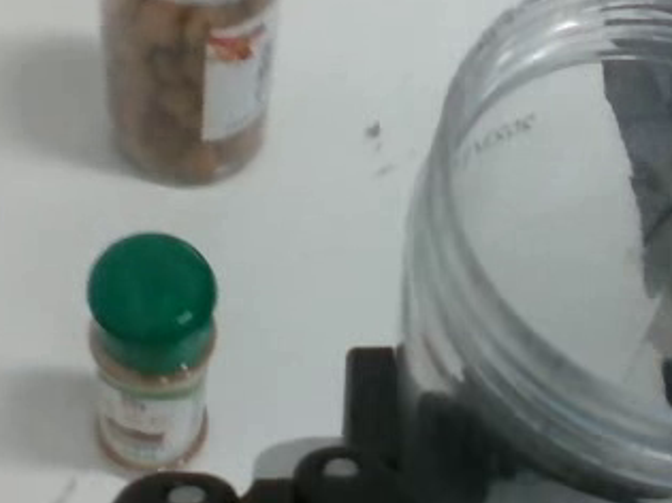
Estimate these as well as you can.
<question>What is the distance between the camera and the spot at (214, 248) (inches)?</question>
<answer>19.4 in</answer>
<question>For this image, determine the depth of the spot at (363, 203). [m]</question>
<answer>0.512 m</answer>
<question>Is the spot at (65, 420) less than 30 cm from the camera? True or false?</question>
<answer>false</answer>
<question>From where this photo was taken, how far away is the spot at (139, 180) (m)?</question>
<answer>0.505 m</answer>
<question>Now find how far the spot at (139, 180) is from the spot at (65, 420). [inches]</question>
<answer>4.1 in</answer>
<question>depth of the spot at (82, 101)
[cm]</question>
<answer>52.2 cm</answer>
